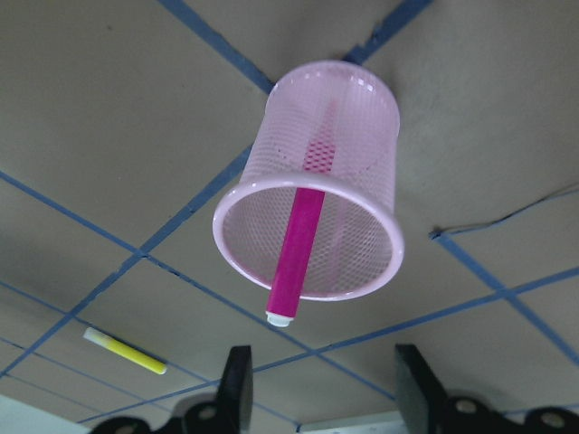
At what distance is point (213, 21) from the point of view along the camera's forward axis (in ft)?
0.742

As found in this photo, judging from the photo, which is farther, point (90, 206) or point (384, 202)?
point (90, 206)

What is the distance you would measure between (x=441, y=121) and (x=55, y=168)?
0.299 meters

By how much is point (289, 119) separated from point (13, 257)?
16.76 inches

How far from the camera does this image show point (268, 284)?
233mm

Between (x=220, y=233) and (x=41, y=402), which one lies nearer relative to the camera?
(x=220, y=233)

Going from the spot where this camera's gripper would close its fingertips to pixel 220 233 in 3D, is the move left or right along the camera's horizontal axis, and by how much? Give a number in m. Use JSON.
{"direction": "left", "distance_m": 0.046}

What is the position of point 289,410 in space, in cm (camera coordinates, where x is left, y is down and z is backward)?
(0.4, 32.3, -70.0)

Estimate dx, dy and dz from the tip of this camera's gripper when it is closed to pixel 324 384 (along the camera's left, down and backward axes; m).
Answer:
(-0.034, 0.176, -0.425)

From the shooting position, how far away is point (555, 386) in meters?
0.463

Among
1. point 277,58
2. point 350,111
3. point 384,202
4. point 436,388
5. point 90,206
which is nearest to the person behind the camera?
point 436,388

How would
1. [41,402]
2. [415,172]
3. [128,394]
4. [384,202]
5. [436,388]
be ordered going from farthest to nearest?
[41,402], [128,394], [415,172], [384,202], [436,388]

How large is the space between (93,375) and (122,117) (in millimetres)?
647

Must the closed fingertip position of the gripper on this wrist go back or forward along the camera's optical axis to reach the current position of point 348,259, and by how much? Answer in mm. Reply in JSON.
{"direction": "forward", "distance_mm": 76}

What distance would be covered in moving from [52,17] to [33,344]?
0.634 metres

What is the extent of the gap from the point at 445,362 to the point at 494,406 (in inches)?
5.31

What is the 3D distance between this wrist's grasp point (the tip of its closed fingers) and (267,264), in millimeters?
84

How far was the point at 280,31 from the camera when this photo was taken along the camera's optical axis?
0.732 feet

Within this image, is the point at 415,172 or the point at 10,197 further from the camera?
the point at 10,197

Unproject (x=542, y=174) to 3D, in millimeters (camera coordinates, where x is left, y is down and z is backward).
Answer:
(-155, -27, -259)

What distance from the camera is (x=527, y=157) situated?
0.253 m

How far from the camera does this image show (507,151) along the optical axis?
252 millimetres

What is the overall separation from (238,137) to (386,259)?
13.7cm

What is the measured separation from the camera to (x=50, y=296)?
54.1cm

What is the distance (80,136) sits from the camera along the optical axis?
1.021 feet

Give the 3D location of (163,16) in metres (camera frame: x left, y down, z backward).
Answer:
(0.070, -0.109, -0.229)

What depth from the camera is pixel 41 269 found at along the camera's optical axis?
1.600 ft
